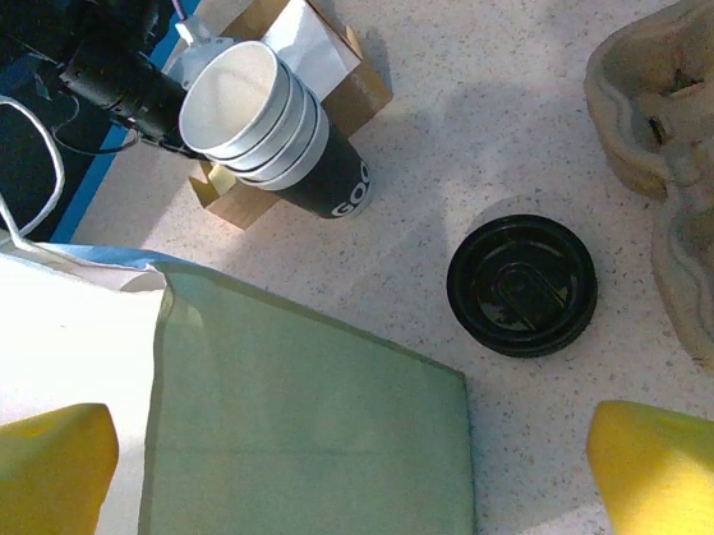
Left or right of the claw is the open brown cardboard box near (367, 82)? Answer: Easy: right.
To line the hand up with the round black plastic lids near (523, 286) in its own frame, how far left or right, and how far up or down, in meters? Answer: Move 0.116 m to the right and 0.099 m down.
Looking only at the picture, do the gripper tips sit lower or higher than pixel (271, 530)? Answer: The gripper tips are higher in the picture.
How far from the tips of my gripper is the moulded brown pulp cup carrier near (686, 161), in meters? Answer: Approximately 0.250 m.
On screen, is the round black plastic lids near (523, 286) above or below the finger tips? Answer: The round black plastic lids near (523, 286) appears above the finger tips in the photo.
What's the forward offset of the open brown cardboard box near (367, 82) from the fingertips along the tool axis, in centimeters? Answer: About 41.3 cm, forward only.
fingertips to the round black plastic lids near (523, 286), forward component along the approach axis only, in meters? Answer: Around 0.214 m to go.
